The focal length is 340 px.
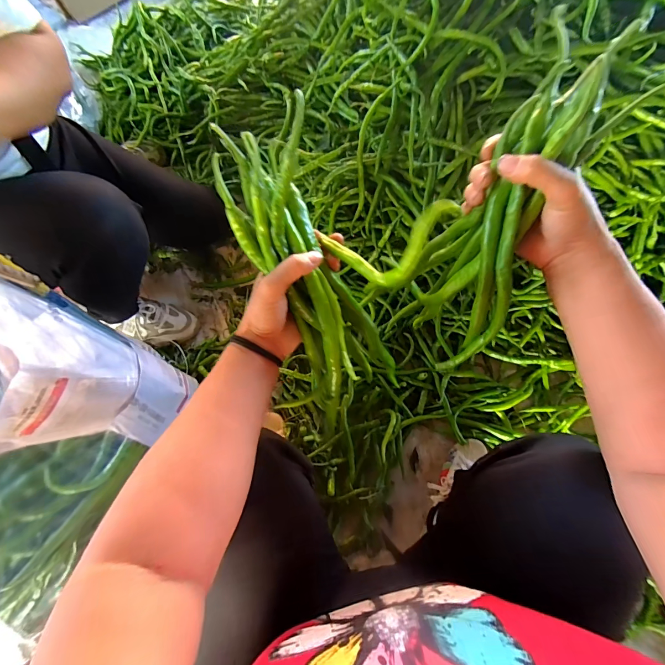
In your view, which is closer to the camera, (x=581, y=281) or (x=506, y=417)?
(x=581, y=281)

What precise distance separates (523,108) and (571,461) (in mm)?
315

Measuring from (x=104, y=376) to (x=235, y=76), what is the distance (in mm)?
909

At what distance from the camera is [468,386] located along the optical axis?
744 millimetres

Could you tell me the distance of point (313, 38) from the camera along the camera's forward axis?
826mm

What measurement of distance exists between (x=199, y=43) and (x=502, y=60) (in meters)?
1.021

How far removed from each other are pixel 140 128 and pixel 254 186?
1.017 meters

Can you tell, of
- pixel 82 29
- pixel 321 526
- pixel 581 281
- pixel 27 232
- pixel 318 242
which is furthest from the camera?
pixel 82 29

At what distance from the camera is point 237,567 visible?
295mm

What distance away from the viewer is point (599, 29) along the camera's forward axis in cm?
58.3

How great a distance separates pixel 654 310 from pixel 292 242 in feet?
0.998

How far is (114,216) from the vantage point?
0.470 m

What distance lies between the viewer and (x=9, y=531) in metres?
0.465

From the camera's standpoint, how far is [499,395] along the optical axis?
2.432 ft

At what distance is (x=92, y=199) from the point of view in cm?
44.1

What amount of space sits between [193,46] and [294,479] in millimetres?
1365

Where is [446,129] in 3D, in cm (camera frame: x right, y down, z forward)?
(21.9, -39.0, 64.5)

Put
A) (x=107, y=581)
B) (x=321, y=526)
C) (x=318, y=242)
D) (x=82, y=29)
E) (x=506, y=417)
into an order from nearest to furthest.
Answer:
(x=107, y=581)
(x=318, y=242)
(x=321, y=526)
(x=506, y=417)
(x=82, y=29)

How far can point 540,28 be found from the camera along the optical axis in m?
0.551

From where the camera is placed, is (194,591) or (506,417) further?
(506,417)

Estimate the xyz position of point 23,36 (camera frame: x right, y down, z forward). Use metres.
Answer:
(-0.398, -0.381, 0.432)

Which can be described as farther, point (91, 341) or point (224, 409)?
point (91, 341)

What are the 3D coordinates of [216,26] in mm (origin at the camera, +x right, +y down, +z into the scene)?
(-403, -1058, 1163)
